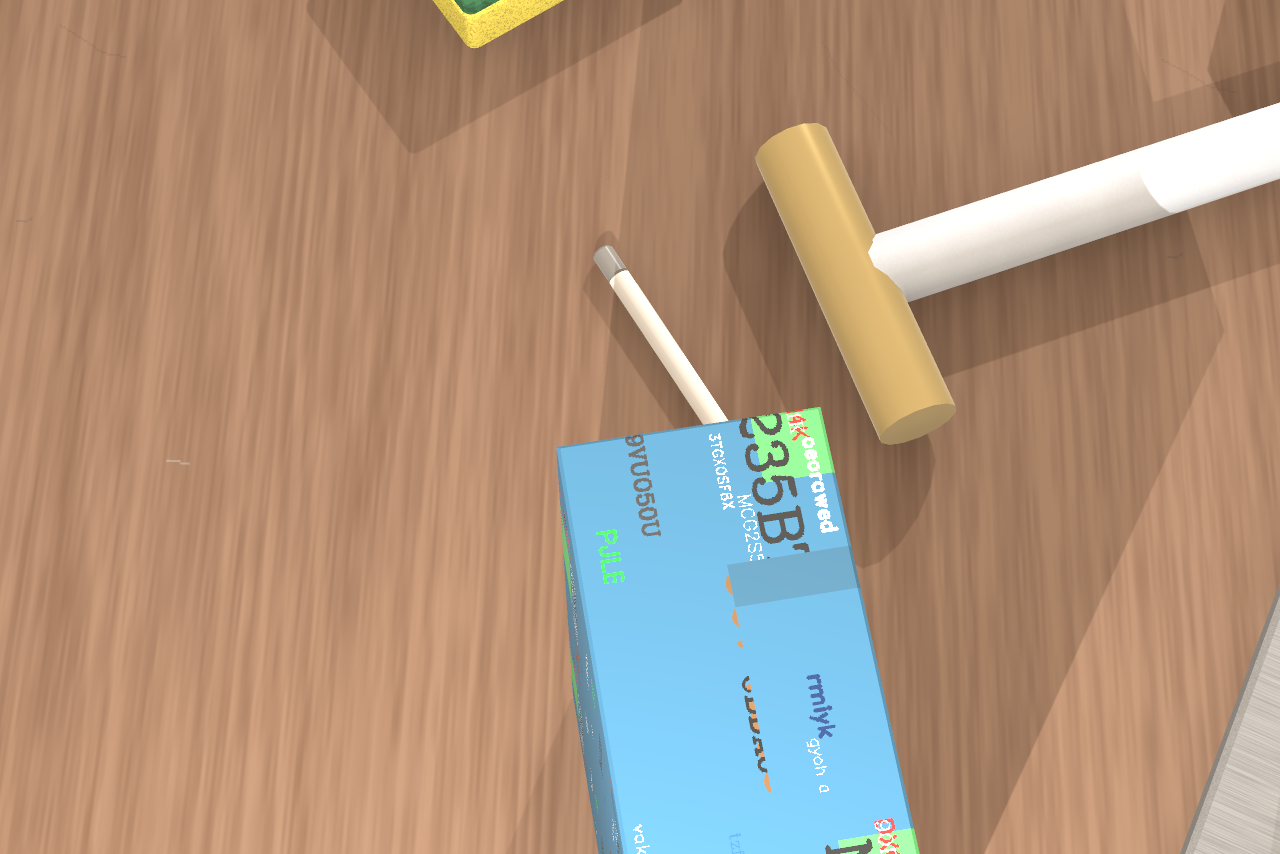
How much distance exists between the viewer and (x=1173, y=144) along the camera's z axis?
0.68 metres

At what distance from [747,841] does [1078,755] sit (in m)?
0.25

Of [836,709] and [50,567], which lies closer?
[836,709]

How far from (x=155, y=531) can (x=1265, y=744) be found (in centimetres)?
35.4

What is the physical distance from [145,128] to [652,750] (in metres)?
0.38

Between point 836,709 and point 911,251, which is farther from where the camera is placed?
point 911,251

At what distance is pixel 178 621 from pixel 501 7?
9.45 inches

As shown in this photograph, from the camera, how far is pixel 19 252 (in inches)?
27.10

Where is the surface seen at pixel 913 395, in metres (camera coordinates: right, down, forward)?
(0.087, -0.010, 0.643)

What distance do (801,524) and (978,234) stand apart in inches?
10.23

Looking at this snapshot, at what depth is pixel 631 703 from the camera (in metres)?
0.42

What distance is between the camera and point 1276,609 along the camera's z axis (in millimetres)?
634

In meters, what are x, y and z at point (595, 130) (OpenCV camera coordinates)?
(-0.016, -0.104, 0.710)

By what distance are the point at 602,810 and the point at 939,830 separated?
15.2 cm

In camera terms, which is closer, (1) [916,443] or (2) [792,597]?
(2) [792,597]

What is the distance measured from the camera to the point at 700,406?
0.66 meters

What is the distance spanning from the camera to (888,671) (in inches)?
25.03

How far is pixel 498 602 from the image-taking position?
0.64 meters

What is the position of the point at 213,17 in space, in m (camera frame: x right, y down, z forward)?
(-0.153, -0.147, 0.726)

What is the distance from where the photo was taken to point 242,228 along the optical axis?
693 millimetres

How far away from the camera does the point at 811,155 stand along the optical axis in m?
0.68
